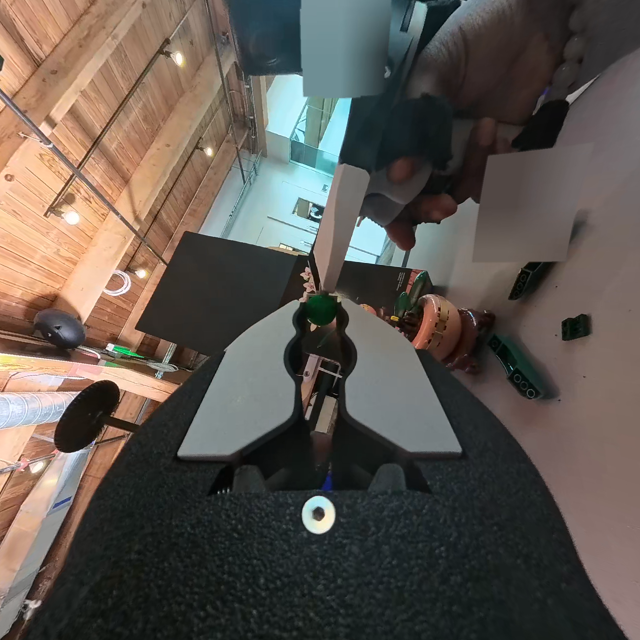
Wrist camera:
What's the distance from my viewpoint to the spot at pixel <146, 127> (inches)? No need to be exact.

130 in

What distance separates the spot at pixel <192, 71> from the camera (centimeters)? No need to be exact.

366 cm

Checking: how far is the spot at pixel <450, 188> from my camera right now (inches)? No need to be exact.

7 in

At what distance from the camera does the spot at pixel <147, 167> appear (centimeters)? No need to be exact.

336 cm

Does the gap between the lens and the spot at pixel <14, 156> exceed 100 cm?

Yes

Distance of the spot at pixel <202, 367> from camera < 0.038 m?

No

